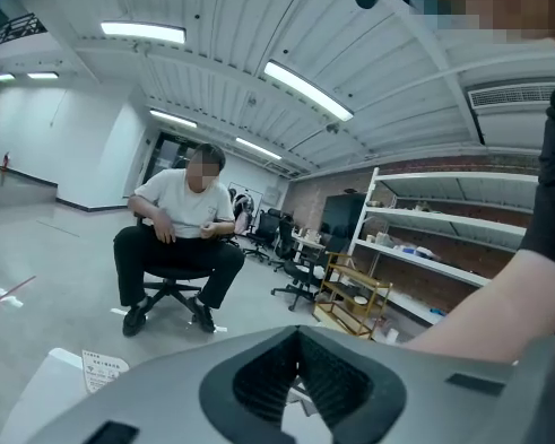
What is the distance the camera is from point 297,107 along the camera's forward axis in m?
2.512

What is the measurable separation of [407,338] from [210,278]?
2114 millimetres

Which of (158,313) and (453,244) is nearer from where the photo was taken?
(158,313)

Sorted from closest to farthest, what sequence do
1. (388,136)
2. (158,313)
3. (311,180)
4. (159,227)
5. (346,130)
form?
(159,227)
(158,313)
(388,136)
(346,130)
(311,180)

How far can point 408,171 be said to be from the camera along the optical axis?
2.167m

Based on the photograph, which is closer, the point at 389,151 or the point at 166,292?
the point at 166,292

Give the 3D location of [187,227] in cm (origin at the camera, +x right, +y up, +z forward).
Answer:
(-57.6, -2.6, 103.9)

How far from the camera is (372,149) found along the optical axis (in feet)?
9.898

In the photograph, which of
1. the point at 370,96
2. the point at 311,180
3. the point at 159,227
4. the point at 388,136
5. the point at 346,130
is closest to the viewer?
the point at 159,227

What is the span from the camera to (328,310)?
6.160 feet

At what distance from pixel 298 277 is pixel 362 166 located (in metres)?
2.598

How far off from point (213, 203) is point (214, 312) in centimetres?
94.3

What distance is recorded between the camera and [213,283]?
110.9 cm

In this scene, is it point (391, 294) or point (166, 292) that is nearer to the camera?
point (166, 292)

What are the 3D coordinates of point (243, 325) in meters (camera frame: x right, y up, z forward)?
(-0.305, -0.868, 1.276)

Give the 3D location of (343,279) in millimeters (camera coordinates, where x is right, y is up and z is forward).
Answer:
(854, -749, 2037)

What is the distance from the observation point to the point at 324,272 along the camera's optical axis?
1829 mm

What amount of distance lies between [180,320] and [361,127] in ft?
11.566

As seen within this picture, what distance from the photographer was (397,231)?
6.774ft

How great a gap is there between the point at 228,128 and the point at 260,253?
10.524 ft

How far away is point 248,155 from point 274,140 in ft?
4.676

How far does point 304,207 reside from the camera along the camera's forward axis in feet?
16.060

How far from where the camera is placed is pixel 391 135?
235.8cm
